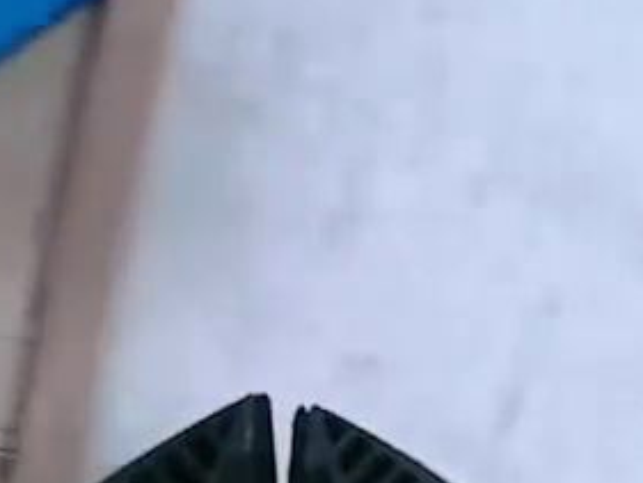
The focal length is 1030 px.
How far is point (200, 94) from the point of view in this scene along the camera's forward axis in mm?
155

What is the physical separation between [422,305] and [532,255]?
0.018m

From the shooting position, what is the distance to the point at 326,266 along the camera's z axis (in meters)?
0.157

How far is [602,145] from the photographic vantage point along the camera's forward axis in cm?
15.4

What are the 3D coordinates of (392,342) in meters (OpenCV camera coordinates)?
(0.011, 0.016, 0.158)

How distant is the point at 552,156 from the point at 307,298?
0.140 ft

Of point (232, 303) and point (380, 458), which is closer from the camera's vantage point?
point (380, 458)

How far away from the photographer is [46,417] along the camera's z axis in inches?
6.30

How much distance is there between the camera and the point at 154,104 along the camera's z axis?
153 mm

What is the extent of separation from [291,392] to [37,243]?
0.045 meters

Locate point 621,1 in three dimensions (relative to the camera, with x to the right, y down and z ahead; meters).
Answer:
(0.044, -0.035, 0.152)

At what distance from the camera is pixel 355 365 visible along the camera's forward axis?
0.159m

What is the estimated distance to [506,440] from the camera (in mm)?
160

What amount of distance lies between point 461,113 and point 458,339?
0.113ft

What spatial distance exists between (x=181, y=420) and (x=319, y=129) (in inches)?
1.97

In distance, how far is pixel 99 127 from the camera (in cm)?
15.3

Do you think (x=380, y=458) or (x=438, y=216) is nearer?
(x=380, y=458)

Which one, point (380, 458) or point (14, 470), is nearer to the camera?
point (380, 458)

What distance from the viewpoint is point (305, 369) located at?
0.159 m

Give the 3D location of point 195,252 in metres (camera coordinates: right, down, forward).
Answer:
(-0.019, 0.002, 0.158)
